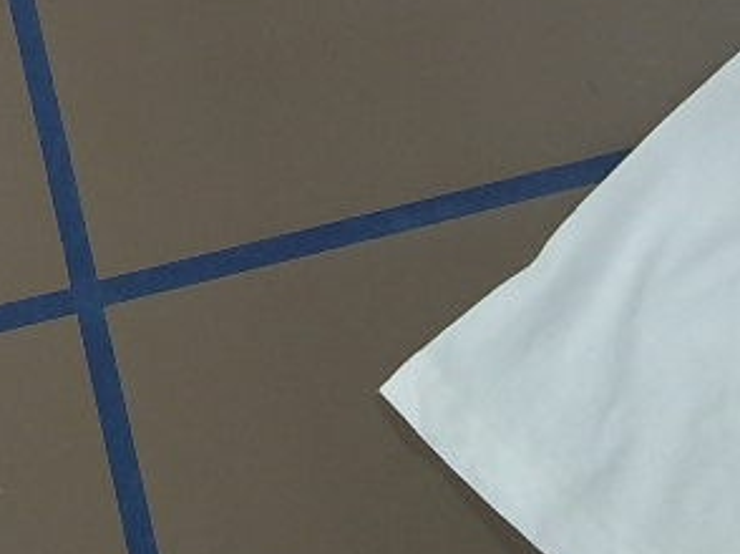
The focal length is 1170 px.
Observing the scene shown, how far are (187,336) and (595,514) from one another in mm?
156

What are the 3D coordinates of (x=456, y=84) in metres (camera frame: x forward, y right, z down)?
(0.452, 0.033, -0.074)

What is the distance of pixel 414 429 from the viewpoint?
1.380 feet

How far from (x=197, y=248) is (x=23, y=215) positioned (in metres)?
0.07

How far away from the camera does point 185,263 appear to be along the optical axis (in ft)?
1.40

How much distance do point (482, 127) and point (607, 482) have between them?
0.14 meters

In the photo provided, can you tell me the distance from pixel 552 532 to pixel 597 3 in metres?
0.20

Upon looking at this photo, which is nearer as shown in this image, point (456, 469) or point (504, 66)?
point (456, 469)

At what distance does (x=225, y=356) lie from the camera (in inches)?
16.56

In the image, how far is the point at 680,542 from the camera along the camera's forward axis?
419 mm

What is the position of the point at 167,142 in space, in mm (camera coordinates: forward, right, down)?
(436, -76, -51)

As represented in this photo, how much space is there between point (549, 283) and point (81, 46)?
19.9 cm

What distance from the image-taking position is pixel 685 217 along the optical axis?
1.463ft

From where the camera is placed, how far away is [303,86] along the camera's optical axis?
44.6cm

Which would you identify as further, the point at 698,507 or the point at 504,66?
the point at 504,66

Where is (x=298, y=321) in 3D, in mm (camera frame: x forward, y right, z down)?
(426, -26, 16)

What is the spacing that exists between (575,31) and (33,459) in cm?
26.0

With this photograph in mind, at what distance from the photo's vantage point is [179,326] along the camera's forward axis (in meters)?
0.42

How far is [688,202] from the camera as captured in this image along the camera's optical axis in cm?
44.8

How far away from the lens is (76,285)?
0.42 metres

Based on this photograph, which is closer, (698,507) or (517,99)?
(698,507)
